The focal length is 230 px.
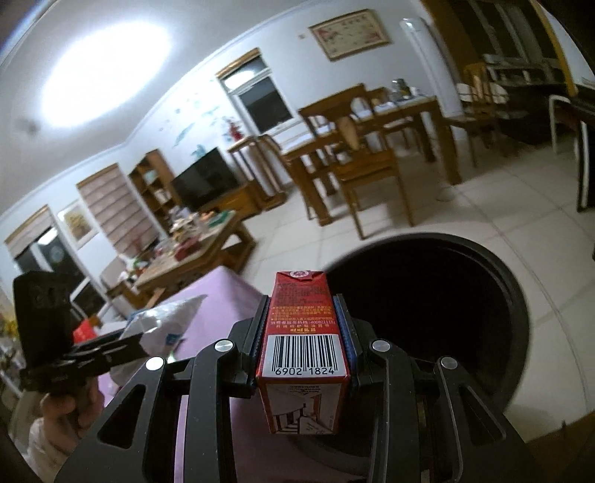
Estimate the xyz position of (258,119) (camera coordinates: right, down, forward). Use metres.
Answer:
(-0.661, -2.090, 3.242)

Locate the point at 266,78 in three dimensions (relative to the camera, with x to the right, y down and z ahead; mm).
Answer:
(-515, -2655, 2812)

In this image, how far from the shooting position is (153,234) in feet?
12.448

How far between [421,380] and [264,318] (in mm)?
71

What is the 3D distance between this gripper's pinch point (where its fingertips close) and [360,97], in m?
1.345

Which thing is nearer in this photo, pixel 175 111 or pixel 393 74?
pixel 393 74

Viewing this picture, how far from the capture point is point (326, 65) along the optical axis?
2563mm

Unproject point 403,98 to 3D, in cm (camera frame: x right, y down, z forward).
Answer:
(93.9, -136.9, 159.3)

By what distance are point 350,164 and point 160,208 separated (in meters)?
3.902

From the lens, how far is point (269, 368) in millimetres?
70

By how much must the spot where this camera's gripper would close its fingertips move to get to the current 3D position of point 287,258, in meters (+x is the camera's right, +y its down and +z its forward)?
(-0.107, 0.043, 1.878)

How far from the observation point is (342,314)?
0.327 feet

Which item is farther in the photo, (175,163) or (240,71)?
(175,163)

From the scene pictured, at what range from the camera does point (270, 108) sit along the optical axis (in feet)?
10.205

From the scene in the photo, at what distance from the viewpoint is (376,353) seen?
7.3cm

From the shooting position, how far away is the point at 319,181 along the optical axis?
9.525ft

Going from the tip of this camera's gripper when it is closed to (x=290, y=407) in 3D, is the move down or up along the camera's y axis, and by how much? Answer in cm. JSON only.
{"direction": "down", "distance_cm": 2.3}

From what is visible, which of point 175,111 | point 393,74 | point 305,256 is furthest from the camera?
point 175,111

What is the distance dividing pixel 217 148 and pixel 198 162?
0.428 m

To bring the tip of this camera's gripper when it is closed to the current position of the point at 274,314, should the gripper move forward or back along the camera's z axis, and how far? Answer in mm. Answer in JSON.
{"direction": "back", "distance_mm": 31}

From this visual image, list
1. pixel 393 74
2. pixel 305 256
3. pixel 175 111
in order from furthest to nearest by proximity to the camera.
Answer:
pixel 175 111 → pixel 393 74 → pixel 305 256

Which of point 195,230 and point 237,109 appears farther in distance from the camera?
point 237,109

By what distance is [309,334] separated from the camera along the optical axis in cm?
8.6

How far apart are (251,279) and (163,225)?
315.3cm

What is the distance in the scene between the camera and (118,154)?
328.1 centimetres

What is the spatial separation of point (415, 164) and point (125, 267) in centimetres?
434.7

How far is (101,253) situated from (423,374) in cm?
417.7
